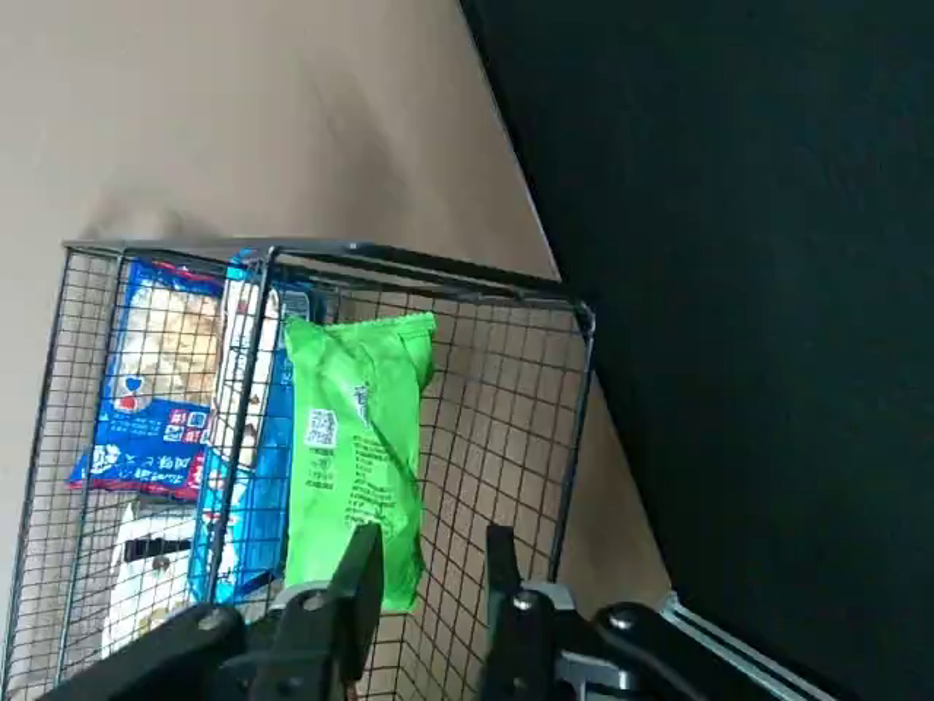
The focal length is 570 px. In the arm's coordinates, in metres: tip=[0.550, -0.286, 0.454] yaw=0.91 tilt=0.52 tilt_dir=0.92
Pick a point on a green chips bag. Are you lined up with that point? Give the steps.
Green chips bag: at (358, 451)
Going straight down, the gripper lands at: (406, 523)
Gap right in the picture: about -0.011 m
Gap up in the picture: about 0.023 m
Picture right, in the arm's axes = (cos(yaw), sin(yaw)) = (cos(0.91), sin(0.91)) = (0.614, 0.790)
Picture up, in the arm's axes = (-sin(yaw), cos(yaw)) = (-0.790, 0.614)
Move = gap right * picture right + gap up * picture up = -0.011 * (0.614, 0.790) + 0.023 * (-0.790, 0.614) = (-0.025, 0.005) m
New position = tip + move = (0.550, -0.286) + (-0.025, 0.005) = (0.525, -0.281) m
Distance to move = sqrt((-0.025)^2 + 0.005^2) = 0.025 m
Lined up (within 0.02 m)? 0.025 >= 0.02, so no
